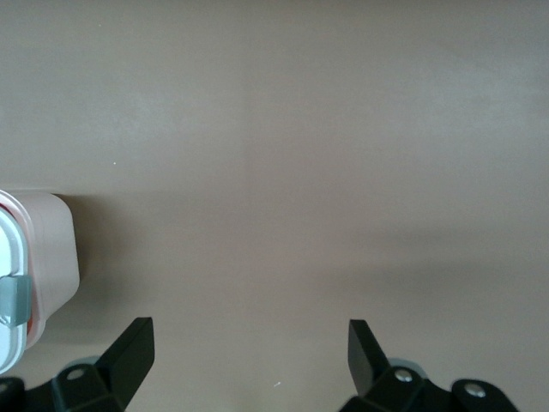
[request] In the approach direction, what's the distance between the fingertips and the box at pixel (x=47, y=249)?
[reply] The box at pixel (x=47, y=249): 310 mm.
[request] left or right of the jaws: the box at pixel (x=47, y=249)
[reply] Pretty sure it's left.
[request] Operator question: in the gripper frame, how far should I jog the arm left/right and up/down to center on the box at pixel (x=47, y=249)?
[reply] The gripper should go 316 mm to the left and 36 mm down.
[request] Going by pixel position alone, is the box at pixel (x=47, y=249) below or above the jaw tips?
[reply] The box at pixel (x=47, y=249) appears above the jaw tips in the picture.
